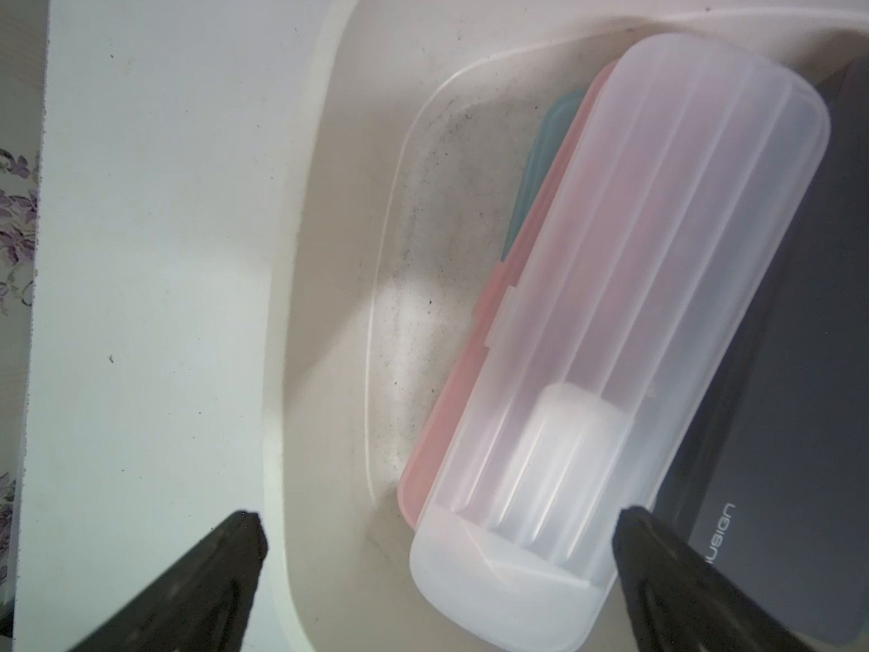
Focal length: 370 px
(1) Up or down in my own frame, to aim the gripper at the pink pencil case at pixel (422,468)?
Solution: down
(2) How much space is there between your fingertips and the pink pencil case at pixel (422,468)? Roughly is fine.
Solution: 63 mm
